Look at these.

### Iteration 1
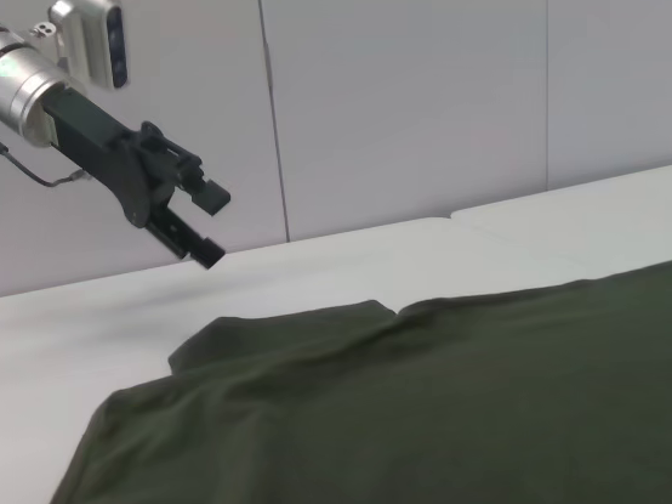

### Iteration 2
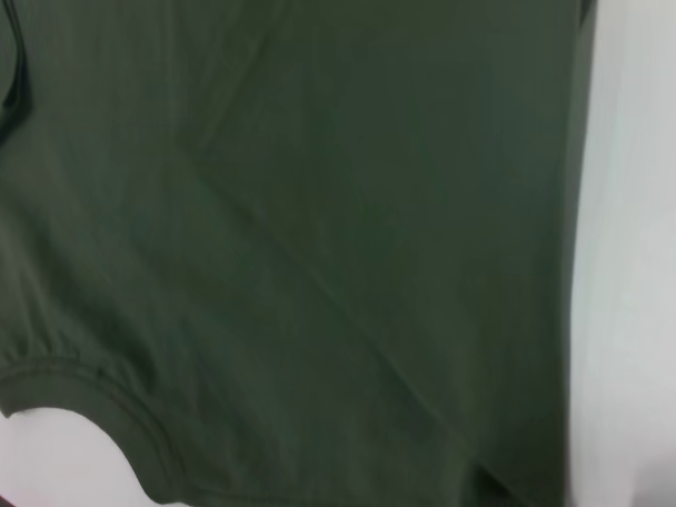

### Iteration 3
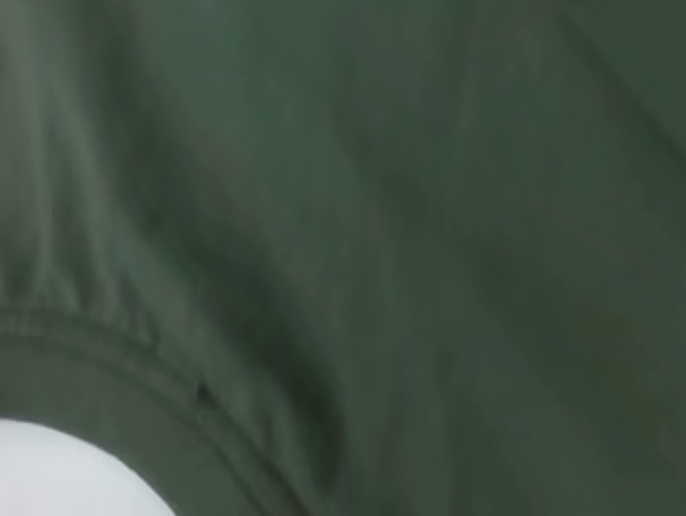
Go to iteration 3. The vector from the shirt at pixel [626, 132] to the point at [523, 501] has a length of 2.8 in.
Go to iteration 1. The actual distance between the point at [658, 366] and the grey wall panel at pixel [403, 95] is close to 20.2 in.
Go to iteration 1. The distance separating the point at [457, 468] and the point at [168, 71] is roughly 21.7 in.
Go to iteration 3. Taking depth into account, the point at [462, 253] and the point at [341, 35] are 2.3 in apart.
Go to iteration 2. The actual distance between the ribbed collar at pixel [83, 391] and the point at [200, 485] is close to 3.8 in.
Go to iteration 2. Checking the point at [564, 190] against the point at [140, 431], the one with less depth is the point at [564, 190].
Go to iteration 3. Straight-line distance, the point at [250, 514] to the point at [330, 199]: 2.8 in.
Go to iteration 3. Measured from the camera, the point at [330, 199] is 11.4 in away.
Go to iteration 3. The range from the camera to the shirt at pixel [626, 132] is 9.5 in.
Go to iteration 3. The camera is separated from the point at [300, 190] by 11.7 in.
